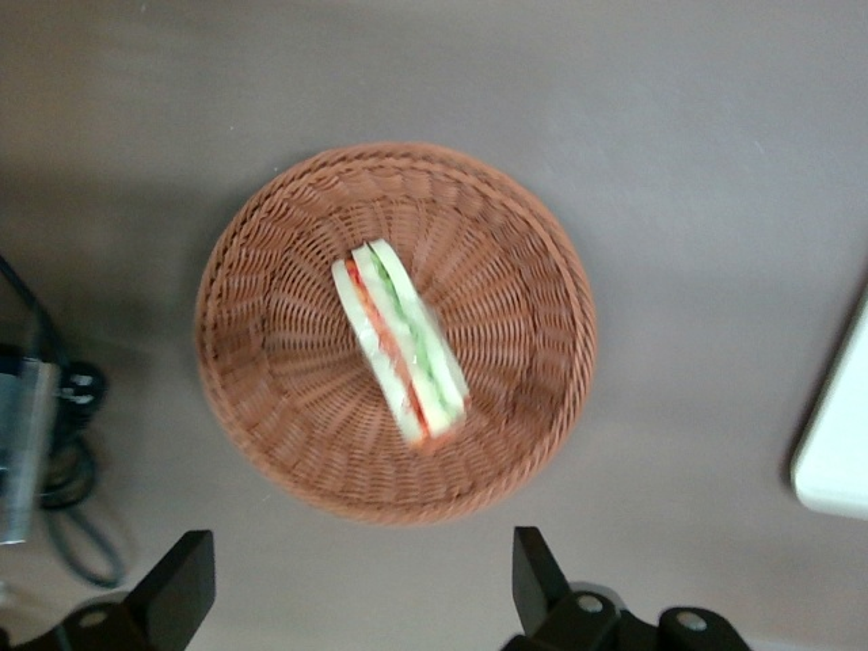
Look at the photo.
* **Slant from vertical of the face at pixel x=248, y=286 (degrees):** 31°
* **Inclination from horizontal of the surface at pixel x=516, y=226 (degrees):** 55°
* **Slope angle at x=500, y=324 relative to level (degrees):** 3°
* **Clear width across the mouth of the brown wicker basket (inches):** 10.7 in
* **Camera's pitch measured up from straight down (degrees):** 15°
